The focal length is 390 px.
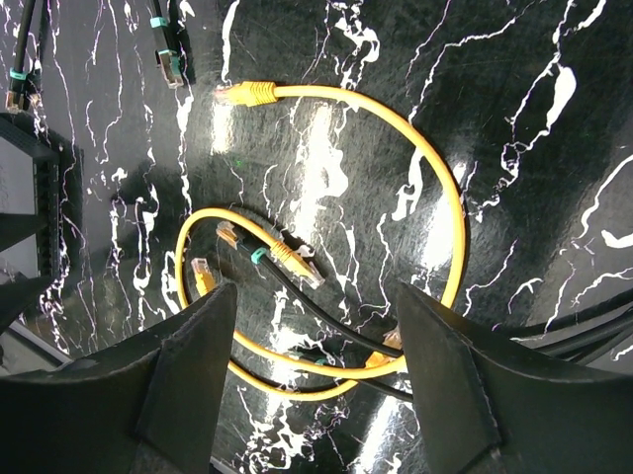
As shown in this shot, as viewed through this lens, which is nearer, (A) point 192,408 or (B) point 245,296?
(A) point 192,408

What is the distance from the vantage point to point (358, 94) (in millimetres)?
223

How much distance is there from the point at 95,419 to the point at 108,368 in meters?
0.015

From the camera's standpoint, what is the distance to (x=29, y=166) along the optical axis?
14.09 inches

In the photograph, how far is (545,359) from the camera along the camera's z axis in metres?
0.077

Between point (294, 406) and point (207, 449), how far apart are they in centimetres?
24.5

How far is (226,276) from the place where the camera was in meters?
0.325

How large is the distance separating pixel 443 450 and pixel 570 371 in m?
0.044

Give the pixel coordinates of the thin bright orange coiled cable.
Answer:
(450,185)

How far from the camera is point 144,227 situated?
13.88 inches

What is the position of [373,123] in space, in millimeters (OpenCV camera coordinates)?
(31, -69, 228)

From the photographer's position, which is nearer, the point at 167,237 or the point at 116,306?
the point at 167,237

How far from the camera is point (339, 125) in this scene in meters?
0.237

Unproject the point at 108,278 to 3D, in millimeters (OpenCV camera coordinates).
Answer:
(-224, 40, 407)

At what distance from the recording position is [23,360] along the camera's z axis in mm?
580

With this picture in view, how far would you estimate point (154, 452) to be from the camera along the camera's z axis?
77 mm

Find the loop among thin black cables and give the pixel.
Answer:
(315, 308)

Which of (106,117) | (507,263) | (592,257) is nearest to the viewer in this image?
(592,257)

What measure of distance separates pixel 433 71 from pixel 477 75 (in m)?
0.022
